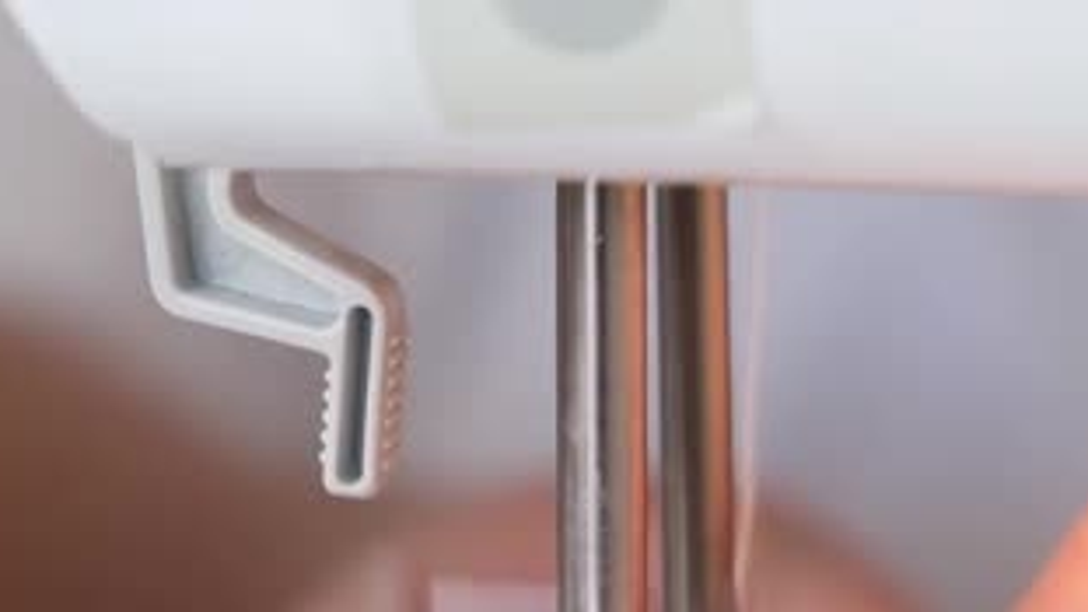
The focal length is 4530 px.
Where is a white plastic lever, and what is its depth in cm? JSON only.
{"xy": [285, 302], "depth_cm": 33.1}
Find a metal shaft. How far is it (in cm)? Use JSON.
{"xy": [697, 487], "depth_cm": 35.5}
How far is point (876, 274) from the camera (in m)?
0.52
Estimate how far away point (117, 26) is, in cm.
31.4
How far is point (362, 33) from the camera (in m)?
0.31
